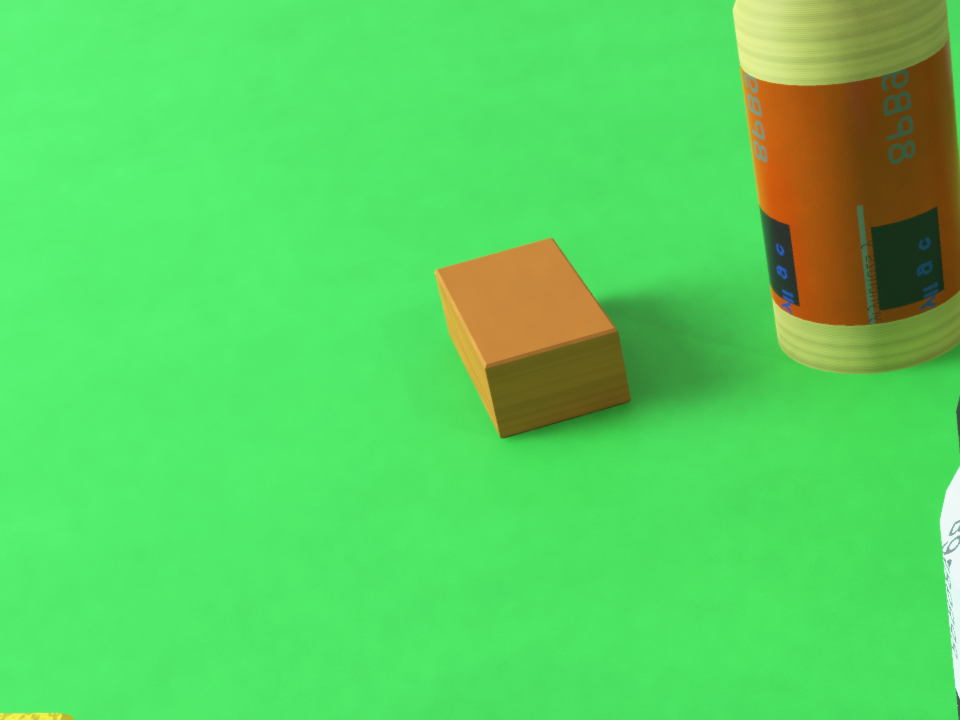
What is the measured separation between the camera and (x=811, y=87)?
447mm

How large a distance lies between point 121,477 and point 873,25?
0.800 feet

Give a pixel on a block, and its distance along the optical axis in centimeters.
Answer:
(532,337), 48.9 centimeters

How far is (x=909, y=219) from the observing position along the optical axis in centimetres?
46.2

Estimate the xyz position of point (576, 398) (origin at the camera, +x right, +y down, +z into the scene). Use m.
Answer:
(0.026, 0.011, 0.490)

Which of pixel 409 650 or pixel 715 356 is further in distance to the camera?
pixel 715 356

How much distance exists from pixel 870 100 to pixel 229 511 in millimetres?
201

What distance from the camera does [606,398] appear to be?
492 millimetres

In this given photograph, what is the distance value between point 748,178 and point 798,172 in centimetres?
15.3

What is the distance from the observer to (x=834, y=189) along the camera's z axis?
0.459 m

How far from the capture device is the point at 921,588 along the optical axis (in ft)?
1.301

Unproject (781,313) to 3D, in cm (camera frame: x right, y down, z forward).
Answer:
(8.4, -1.3, 49.5)

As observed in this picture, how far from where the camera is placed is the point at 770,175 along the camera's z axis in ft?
1.545

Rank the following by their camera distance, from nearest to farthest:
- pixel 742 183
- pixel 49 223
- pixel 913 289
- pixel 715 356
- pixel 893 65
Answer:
1. pixel 893 65
2. pixel 913 289
3. pixel 715 356
4. pixel 742 183
5. pixel 49 223

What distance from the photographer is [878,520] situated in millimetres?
422

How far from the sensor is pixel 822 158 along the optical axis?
1.495 feet

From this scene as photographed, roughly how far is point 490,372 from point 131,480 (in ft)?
0.368

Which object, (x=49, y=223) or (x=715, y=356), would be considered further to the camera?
(x=49, y=223)
